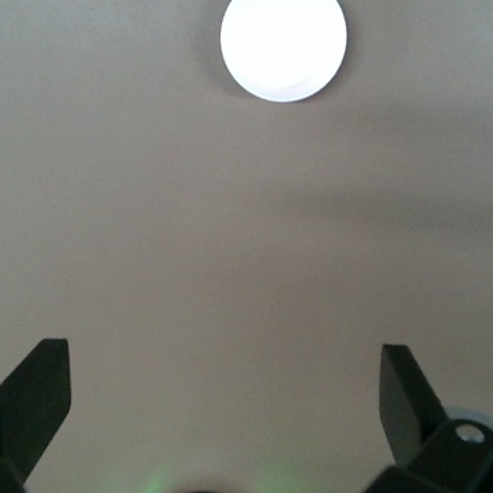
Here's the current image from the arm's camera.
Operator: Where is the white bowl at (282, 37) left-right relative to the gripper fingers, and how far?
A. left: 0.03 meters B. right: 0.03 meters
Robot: B
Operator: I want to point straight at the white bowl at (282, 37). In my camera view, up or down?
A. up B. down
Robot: A
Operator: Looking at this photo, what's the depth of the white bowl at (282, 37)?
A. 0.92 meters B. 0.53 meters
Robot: B
